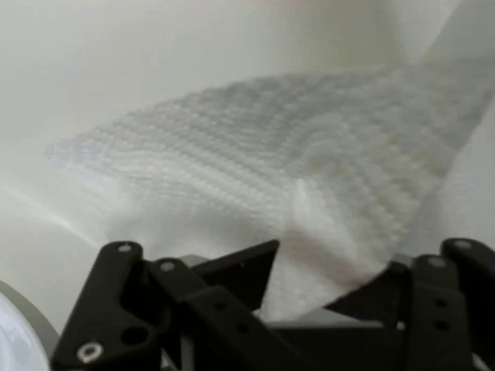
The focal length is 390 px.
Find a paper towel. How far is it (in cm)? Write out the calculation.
Position in the image: (297, 141)
Edges: (285, 75), (357, 286)
Span in pixels = sqrt((357 - 285)**2 + (286 - 75)**2) = 223 px
True span ~ 9.2 cm
Distance from the camera = focal length * true span / span in pixels = 390 * 9.2 / 223 = 16.1 cm
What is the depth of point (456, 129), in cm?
17.2
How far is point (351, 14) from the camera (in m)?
0.17
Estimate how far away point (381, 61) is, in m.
0.17
